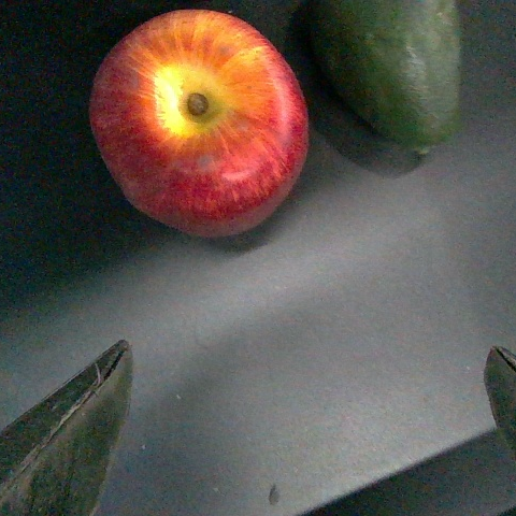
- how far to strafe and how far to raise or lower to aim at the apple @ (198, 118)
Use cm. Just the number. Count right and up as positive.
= (-3.1, 4.2)
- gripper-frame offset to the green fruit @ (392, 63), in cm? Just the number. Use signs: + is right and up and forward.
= (3.6, 5.5, 9.8)
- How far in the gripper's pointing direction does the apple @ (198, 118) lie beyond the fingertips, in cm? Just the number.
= 6.1
